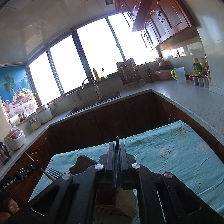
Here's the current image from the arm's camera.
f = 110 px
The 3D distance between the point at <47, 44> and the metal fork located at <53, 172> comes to 2.3 m.
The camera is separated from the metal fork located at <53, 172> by 0.4 m.
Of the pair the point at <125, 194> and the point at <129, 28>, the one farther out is the point at <129, 28>.
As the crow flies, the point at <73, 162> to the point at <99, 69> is 1.5 m.
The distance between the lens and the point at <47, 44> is 1.6 m.
